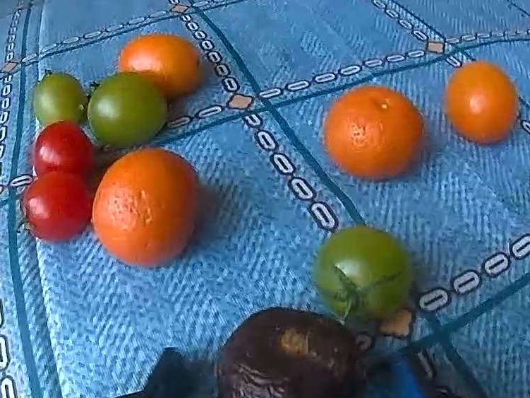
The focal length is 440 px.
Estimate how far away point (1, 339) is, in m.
0.12
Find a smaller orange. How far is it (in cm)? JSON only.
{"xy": [160, 63], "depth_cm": 18.2}
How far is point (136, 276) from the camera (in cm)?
14.3
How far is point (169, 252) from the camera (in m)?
0.13
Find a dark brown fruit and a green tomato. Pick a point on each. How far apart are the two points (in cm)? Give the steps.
Dark brown fruit: pixel (289, 376), depth ~ 9.8 cm
Green tomato: pixel (361, 271), depth ~ 11.9 cm
Offset in the image plane ~ 3.1 cm
Depth offset = 11.9 - 9.8 = 2.1 cm
Straight-line distance = sqrt(offset in the image plane**2 + depth offset**2) = sqrt(3.1**2 + 2.1**2) = 3.7 cm
